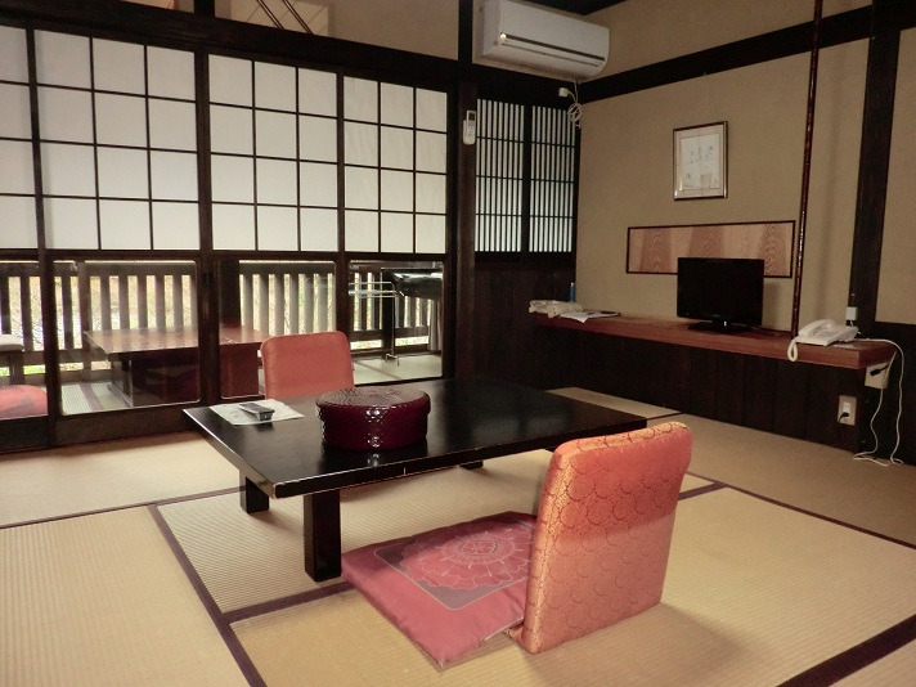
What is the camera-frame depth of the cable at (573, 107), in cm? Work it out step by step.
Edges: (567, 87), (575, 127)
True size parallel to the image plane ≈ 25.1 cm
Size in the image = sqrt((575 - 567)^2 + (127 - 87)^2) = 41 px
Focal length ≈ 690 px
Distance = focal length * true size / size in the image = 690 * 25.1 / 41 = 422.4 cm
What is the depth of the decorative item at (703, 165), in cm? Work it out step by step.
Edges: (700, 125), (700, 199)
True size parallel to the image plane ≈ 38.6 cm
Size in the image = 199 - 125 = 74 px
Distance = focal length * true size / size in the image = 690 * 38.6 / 74 = 359.9 cm
